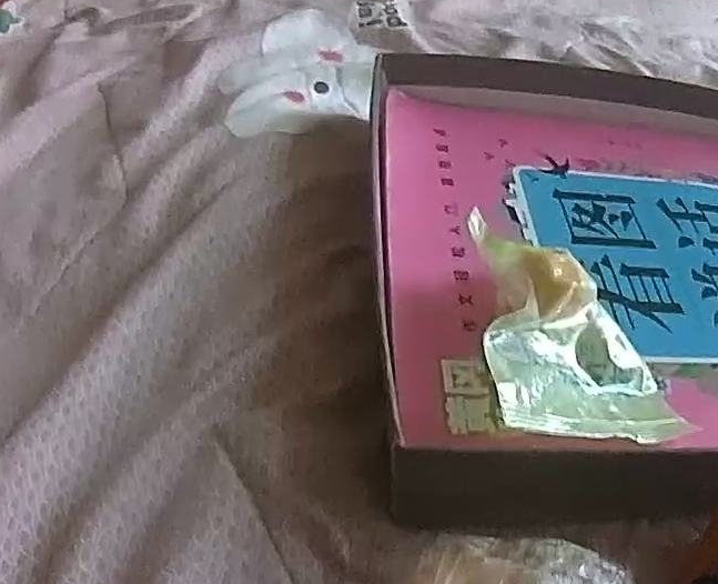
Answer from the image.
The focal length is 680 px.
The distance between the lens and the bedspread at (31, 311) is 233 millimetres.
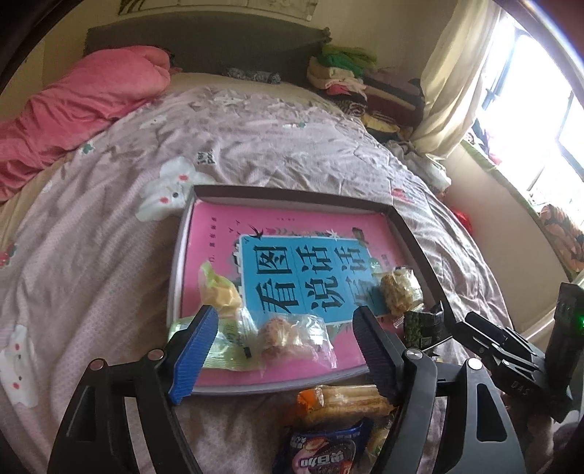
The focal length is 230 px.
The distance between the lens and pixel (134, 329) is 151 millimetres.
